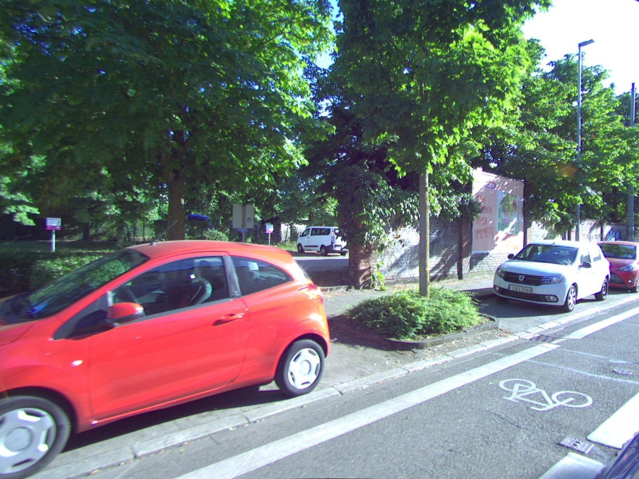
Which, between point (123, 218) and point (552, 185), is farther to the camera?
point (123, 218)

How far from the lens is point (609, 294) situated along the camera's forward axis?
35.7 ft

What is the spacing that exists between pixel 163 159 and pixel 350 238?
15.0 feet

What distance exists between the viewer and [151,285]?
4.44m

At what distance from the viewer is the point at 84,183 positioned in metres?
7.88

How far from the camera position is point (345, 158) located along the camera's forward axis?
12.5 metres

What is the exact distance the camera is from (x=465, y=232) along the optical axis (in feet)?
41.2

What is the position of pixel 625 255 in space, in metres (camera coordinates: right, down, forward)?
(9.78, 0.48, 12.34)

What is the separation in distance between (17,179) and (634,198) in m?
28.4

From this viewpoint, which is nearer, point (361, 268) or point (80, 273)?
point (80, 273)

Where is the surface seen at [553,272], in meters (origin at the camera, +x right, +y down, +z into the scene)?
(5.21, 0.71, 8.64)

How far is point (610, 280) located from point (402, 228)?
583 cm

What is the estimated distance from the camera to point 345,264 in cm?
1029

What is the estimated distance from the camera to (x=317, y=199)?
1255 centimetres

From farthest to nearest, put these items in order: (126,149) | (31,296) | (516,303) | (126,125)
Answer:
(516,303)
(126,149)
(126,125)
(31,296)

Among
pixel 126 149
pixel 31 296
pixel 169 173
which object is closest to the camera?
pixel 31 296

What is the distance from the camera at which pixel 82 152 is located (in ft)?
18.7

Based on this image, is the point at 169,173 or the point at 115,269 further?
the point at 169,173

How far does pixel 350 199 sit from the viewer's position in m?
9.78

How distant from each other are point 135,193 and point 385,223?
6.56 m

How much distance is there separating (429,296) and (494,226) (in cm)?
810

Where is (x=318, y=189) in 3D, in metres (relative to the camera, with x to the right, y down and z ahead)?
(-0.02, -1.46, 12.12)

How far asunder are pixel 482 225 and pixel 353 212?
5979 mm
